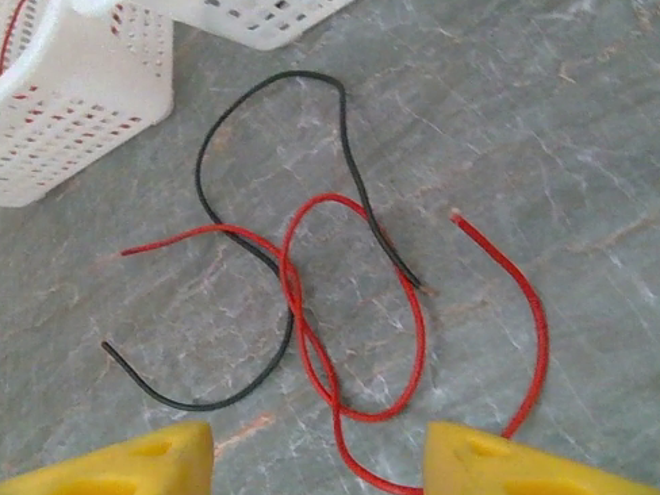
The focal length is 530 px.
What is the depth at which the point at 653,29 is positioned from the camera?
19.3 cm

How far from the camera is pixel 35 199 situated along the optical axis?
1.389 feet

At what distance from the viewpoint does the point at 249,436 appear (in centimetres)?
24.4

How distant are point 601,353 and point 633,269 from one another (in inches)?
1.17

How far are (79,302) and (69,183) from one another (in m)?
0.111

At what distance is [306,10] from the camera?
275 mm

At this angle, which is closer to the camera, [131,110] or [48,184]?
[131,110]

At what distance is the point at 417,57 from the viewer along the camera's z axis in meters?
0.251

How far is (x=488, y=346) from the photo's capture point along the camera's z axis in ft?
0.638

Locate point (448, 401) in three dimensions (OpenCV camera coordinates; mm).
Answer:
(44, 57, 197)

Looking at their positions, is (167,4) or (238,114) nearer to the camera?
(167,4)

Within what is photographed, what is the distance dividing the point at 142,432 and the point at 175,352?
47 millimetres

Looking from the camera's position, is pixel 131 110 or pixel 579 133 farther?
pixel 131 110

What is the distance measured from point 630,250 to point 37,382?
36.7 centimetres

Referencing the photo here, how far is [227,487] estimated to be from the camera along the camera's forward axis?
0.798ft

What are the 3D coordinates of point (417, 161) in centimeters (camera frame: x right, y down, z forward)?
(3.8, -3.8, 23.5)

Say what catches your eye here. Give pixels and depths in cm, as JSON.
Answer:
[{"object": "counter", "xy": [637, 130], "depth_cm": 18.6}]

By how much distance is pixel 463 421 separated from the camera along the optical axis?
0.192m
